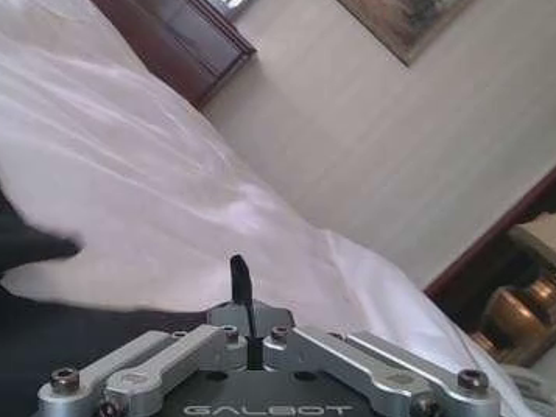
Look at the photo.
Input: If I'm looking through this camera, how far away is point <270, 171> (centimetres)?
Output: 340.0 centimetres.
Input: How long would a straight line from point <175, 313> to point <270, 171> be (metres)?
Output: Just about 3.048 metres.
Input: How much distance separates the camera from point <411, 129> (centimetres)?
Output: It's roughly 338.6 centimetres from the lens.
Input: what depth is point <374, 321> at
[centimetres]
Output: Roughly 89.7 centimetres.
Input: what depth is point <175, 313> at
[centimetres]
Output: That's 36.3 centimetres.
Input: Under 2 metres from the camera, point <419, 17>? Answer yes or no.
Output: no
